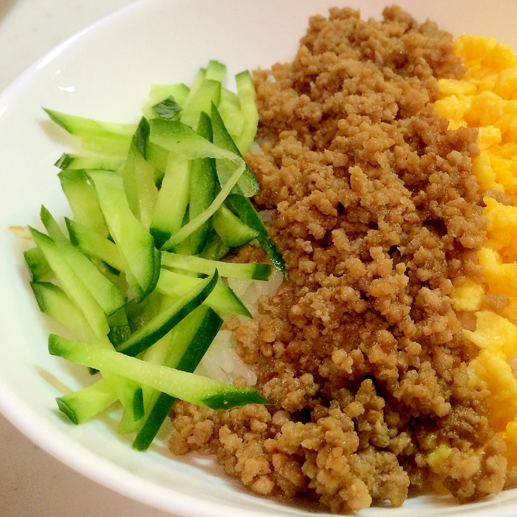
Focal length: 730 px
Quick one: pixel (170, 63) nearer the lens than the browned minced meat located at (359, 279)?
nope

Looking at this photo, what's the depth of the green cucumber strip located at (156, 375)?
approx. 5.6 inches

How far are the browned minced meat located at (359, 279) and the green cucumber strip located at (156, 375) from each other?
approx. 1.7 inches

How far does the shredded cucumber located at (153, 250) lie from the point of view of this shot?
approx. 6.1 inches

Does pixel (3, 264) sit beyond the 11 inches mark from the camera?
nope

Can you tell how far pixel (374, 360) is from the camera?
approx. 5.6 inches

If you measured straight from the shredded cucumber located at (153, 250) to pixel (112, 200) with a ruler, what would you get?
approx. 0.7 inches

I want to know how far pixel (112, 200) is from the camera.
approx. 6.3 inches

